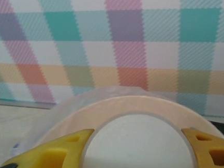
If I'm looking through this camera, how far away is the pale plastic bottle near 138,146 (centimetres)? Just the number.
6.5
